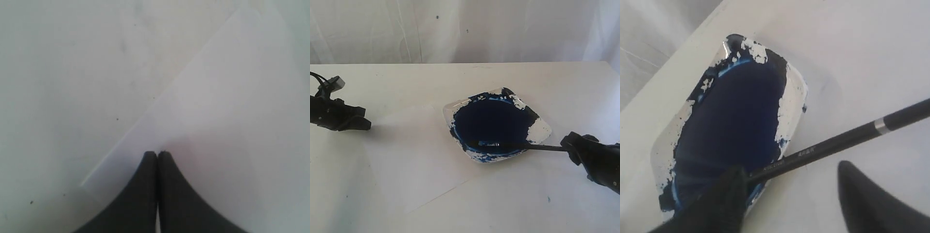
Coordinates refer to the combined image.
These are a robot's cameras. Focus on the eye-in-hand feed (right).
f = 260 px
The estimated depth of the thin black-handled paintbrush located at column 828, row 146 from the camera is 17.2 cm.
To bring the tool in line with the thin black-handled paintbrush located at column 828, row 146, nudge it right.
